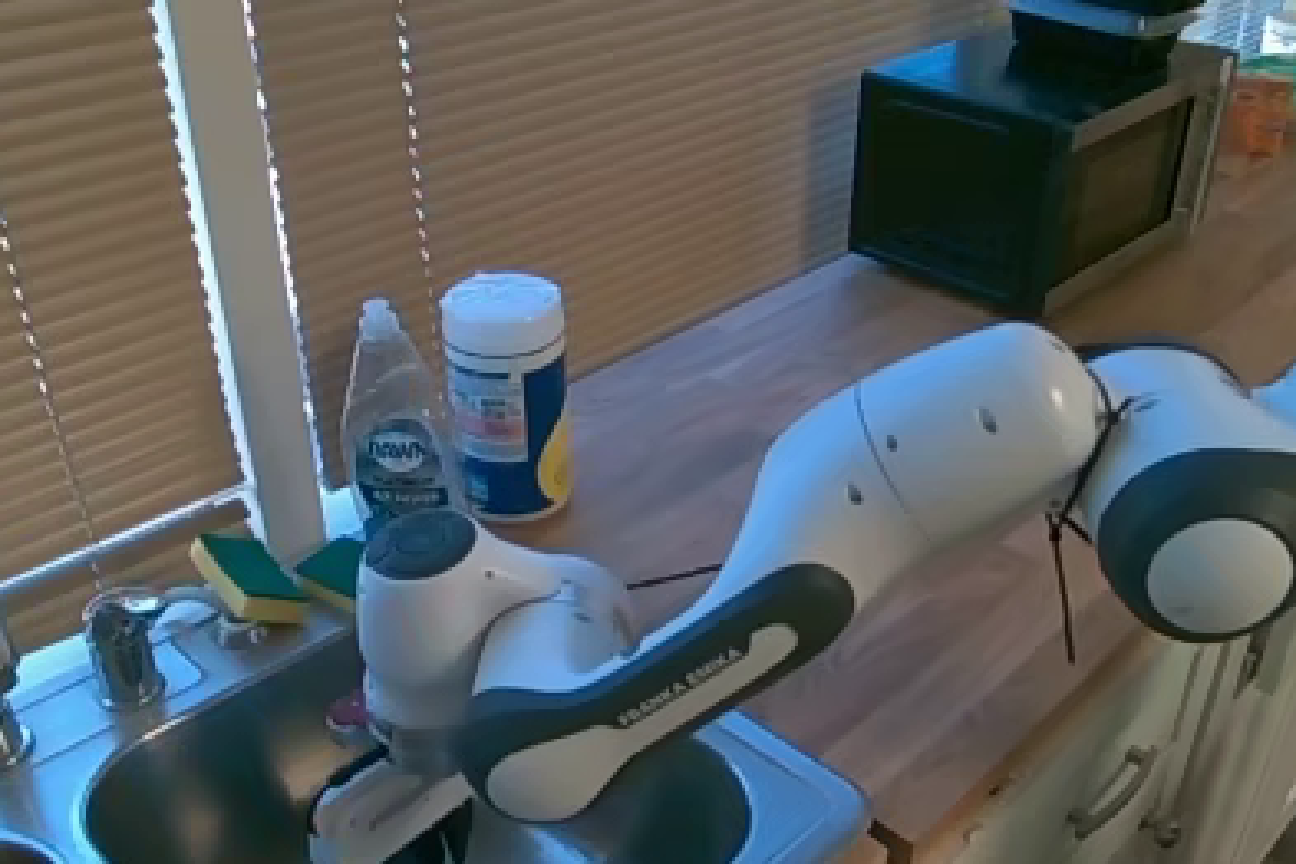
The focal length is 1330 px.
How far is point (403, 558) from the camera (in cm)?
81.5
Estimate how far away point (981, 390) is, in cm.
70.4
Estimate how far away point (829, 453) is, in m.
0.733
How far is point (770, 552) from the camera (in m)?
0.729
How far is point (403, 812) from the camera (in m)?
0.930
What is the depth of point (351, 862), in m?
0.910
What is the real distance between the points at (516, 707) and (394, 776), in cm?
18.4
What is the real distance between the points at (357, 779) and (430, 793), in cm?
6.7
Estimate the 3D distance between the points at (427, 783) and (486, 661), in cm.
17.1
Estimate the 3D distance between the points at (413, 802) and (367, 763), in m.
0.061
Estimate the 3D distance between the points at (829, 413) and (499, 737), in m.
0.263
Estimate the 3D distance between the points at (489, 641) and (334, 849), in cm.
19.4
